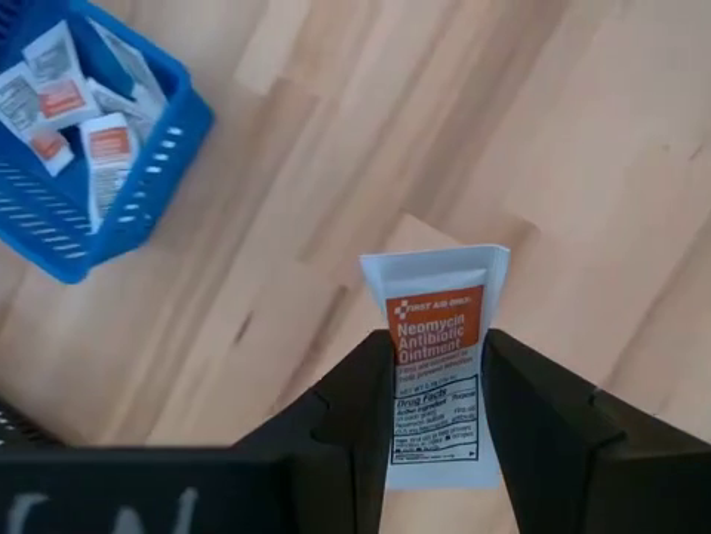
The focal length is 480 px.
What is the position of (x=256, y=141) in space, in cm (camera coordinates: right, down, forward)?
(-5.3, -6.9, 26.9)

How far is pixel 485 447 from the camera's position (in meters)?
0.11

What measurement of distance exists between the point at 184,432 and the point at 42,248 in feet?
0.41

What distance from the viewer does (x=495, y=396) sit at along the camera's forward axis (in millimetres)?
92

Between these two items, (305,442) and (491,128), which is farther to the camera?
(491,128)

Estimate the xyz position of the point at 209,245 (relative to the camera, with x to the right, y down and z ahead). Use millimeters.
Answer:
(-81, -12, 278)

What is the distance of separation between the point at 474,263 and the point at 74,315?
0.913 feet

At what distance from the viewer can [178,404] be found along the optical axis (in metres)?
0.29

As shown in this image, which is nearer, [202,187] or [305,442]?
[305,442]

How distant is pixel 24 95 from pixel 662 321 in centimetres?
37.1

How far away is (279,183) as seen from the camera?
268 mm

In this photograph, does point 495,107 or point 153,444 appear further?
point 153,444

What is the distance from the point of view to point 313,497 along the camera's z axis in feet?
0.14

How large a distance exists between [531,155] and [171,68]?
174 mm

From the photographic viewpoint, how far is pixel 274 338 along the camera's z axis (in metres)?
0.27

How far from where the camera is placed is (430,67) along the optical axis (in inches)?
9.75

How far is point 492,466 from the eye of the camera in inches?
4.55

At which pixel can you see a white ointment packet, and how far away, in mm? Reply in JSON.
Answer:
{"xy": [431, 361], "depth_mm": 104}
